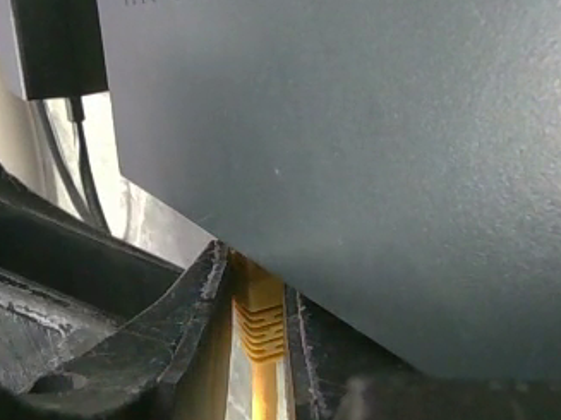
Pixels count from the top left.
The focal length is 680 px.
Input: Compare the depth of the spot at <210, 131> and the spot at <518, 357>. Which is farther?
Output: The spot at <210, 131>.
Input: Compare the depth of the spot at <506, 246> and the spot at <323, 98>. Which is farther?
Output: The spot at <323, 98>.
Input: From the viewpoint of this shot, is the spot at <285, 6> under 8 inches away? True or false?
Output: True.
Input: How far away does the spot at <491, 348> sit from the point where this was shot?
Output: Approx. 2.6 inches.
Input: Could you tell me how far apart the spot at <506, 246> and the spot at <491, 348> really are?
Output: Approx. 0.5 inches.
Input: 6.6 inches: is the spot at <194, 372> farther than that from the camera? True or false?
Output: False.
